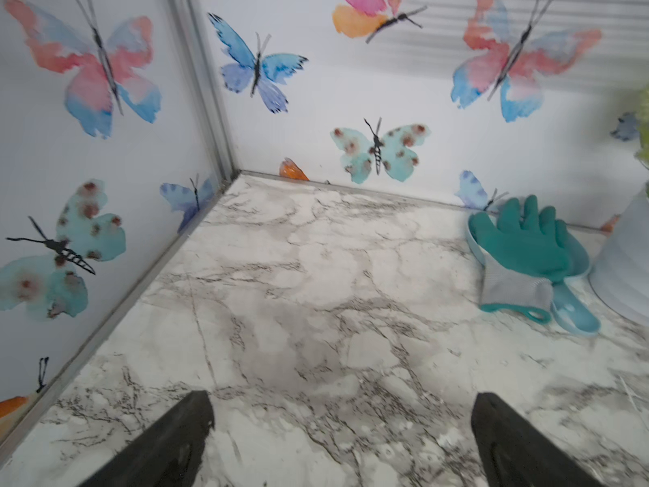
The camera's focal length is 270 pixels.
**How far apart, point to point, are the light-blue scoop located at (572, 312) and the spot at pixel (558, 396)?**
76 mm

**the light-blue scoop located at (572, 312) or the spot at pixel (201, 122) nearer to camera**
The light-blue scoop located at (572, 312)

**What distance separates the spot at pixel (374, 141) from the camera?**
424 mm

**Using depth, how far is the spot at pixel (519, 96) from the spot at pixel (374, 141)?**
193 mm

**The spot at pixel (558, 396): less than 540 mm from camera? Yes or no?**
Yes

**I want to know how far the spot at pixel (306, 104) is from the camera.**
416 mm

